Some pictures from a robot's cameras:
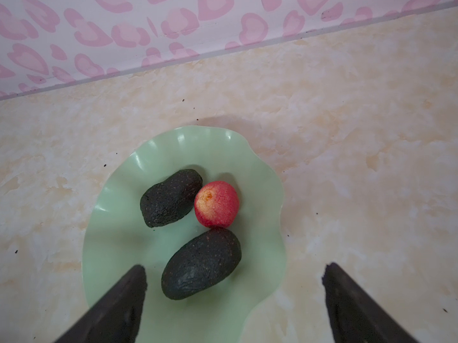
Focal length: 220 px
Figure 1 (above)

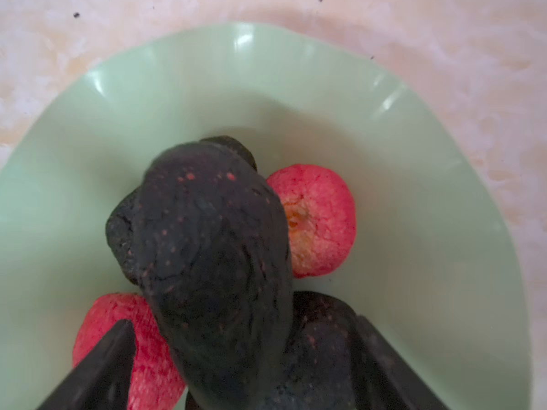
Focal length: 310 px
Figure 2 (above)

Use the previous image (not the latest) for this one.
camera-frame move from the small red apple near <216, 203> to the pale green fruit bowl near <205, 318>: 0.3 inches left, 3.8 inches down and 1.6 inches back
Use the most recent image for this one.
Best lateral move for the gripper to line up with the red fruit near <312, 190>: right.
